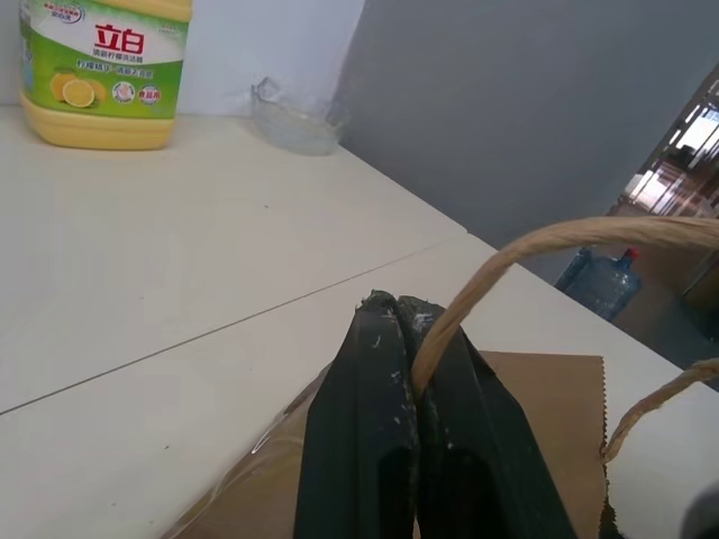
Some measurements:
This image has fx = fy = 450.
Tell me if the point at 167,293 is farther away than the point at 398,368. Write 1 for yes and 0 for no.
1
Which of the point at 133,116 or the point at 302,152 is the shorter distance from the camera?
point at 133,116
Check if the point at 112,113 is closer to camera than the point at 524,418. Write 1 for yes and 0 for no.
0
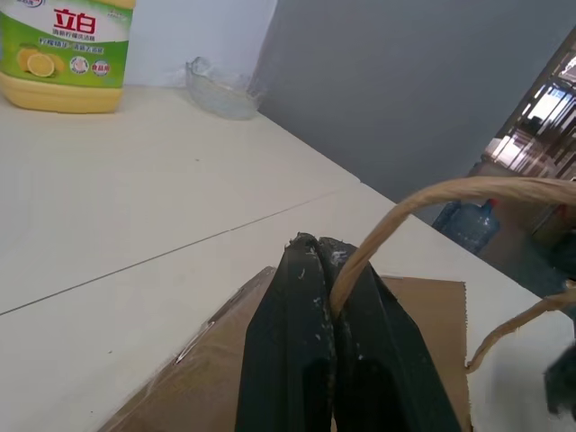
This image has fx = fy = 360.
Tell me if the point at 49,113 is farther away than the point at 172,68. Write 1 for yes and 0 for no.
0
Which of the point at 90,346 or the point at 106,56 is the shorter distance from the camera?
point at 90,346
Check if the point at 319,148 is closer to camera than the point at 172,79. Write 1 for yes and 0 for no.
0
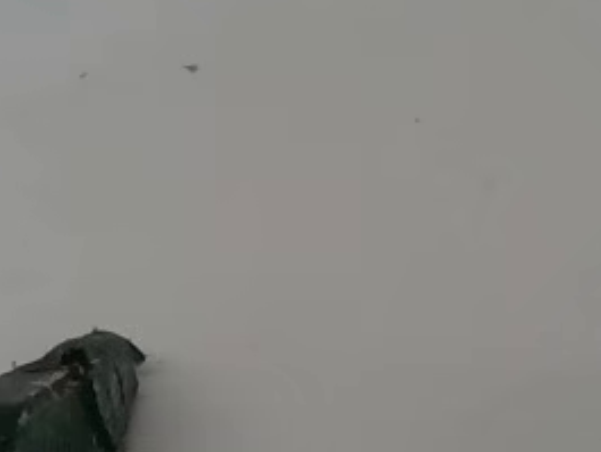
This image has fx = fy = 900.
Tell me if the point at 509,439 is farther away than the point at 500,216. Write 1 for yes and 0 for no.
0
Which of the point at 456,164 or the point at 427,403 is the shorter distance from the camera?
point at 427,403
